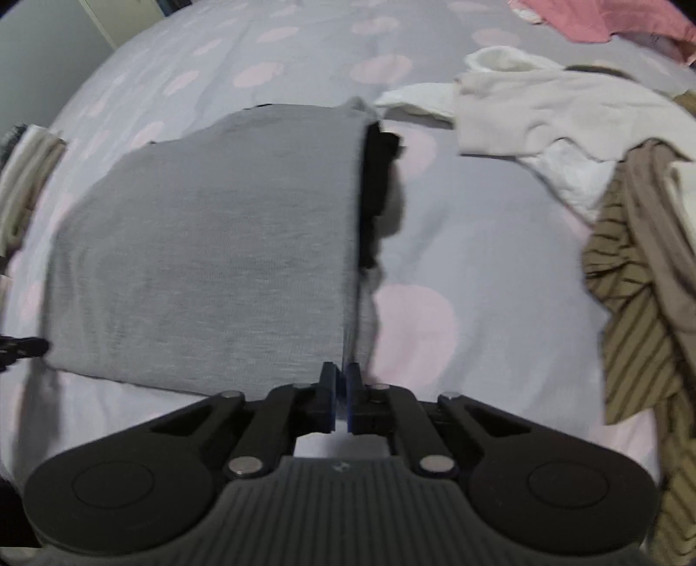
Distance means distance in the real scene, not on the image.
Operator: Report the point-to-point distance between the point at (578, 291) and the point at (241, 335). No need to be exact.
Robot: 221 millimetres
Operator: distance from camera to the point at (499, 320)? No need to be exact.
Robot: 177 millimetres
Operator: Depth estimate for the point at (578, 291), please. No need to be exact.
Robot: 170 millimetres
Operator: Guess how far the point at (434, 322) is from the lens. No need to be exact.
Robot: 185 millimetres
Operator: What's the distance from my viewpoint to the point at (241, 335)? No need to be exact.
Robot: 199 millimetres
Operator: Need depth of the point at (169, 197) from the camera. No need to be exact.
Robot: 252 millimetres
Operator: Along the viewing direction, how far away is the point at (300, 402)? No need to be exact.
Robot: 94 millimetres
